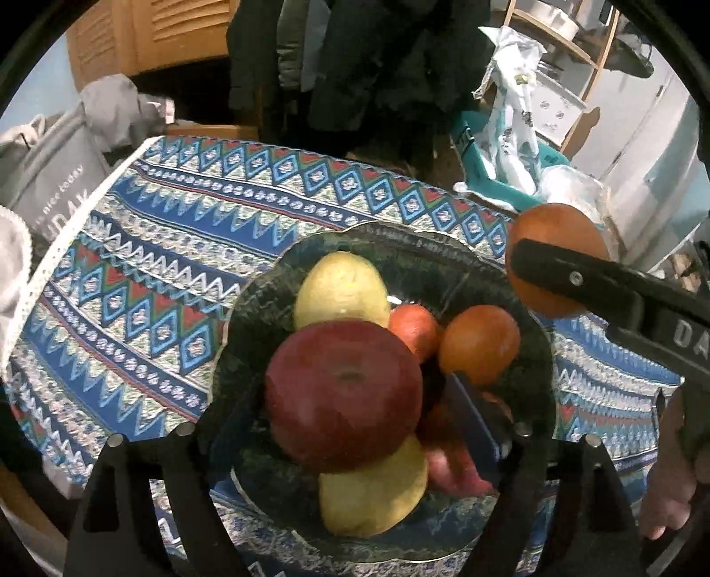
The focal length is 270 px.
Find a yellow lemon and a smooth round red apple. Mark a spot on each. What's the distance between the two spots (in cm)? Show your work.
Yellow lemon: pixel (344, 285), depth ≈ 15.9 cm
Smooth round red apple: pixel (344, 383), depth ≈ 9.5 cm
Gap in the image plane ≈ 3.9 cm
Depth gap = 15.9 - 9.5 = 6.4 cm
Distance = sqrt(gap in the image plane^2 + depth gap^2) = sqrt(3.9^2 + 6.4^2) = 7.5 cm
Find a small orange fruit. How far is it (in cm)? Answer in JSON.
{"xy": [479, 345], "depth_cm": 16.4}
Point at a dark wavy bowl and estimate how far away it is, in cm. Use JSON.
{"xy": [435, 271], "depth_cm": 22.0}
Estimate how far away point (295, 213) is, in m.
0.258
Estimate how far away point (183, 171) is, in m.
0.258
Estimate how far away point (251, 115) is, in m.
0.537
